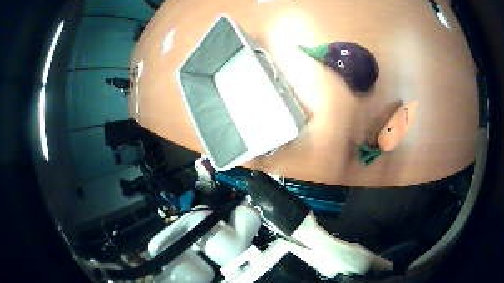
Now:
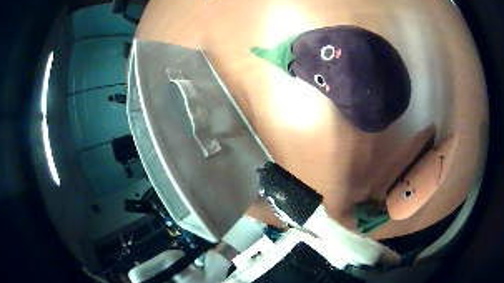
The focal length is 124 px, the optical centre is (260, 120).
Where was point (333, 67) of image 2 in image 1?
[346, 57]
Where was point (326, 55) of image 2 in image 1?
[343, 53]
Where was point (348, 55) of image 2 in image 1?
[352, 53]
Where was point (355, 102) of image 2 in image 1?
[354, 71]
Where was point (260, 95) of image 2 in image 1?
[300, 73]
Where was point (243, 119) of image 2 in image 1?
[286, 87]
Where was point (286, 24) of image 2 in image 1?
[319, 36]
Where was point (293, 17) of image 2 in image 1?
[324, 33]
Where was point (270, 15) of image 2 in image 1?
[310, 29]
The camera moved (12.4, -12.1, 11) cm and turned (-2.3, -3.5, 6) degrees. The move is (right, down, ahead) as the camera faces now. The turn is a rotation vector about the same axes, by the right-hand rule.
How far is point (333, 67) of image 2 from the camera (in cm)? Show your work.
Match in image 1: (346, 57)
Lens distortion: too large to triangulate
Estimated depth ≈ 8.7 cm
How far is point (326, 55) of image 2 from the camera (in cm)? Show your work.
Match in image 1: (343, 53)
Lens distortion: too large to triangulate
Estimated depth ≈ 8.8 cm
